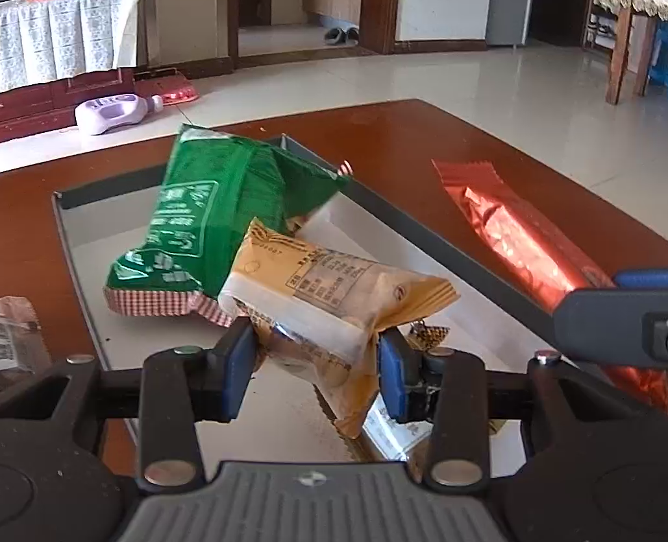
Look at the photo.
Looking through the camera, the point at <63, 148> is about 147 cm away.
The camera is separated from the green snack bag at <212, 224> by 21 cm.
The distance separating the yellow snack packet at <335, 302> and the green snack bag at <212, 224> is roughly 10 cm.
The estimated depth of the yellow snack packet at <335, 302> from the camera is 14 cm.
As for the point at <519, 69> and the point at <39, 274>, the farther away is the point at <519, 69>.
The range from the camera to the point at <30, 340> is 20 cm.
